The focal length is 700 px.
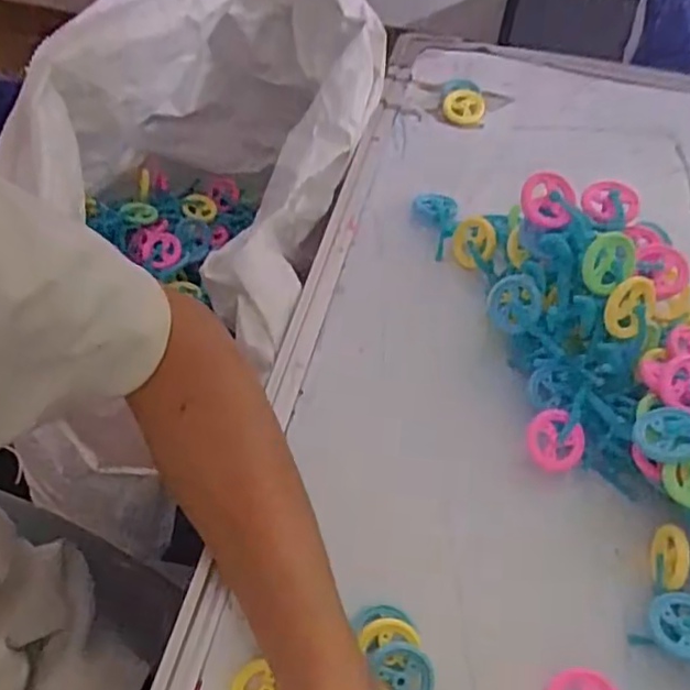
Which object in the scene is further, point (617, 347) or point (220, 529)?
point (617, 347)

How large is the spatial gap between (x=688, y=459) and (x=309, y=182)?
292 millimetres

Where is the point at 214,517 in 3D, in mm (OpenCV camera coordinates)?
(-57, 75, 295)

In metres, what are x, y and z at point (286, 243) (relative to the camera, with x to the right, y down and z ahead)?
(-0.039, -0.065, 0.463)

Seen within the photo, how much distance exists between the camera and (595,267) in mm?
353

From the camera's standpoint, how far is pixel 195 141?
2.081 ft

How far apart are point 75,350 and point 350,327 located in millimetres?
187

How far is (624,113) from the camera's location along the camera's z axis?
566 mm

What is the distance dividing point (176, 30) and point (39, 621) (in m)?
0.37

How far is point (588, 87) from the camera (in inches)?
22.95

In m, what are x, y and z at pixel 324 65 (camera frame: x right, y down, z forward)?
(-0.016, -0.202, 0.528)

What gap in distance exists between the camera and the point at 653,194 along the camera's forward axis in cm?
51.1

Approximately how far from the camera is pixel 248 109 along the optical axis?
618mm

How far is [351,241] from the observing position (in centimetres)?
45.7

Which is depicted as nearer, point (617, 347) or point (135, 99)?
point (617, 347)

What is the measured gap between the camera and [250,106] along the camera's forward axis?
0.62 meters

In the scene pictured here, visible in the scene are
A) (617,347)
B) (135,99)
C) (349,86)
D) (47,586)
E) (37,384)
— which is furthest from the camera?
(349,86)

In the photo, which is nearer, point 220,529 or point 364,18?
point 220,529

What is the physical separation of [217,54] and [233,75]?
2.1 cm

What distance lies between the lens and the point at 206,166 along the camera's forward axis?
65.1 cm

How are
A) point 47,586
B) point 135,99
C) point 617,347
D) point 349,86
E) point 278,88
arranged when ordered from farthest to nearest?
point 278,88 → point 349,86 → point 135,99 → point 47,586 → point 617,347

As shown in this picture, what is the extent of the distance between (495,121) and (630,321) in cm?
26.5

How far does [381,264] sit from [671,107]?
0.940 ft
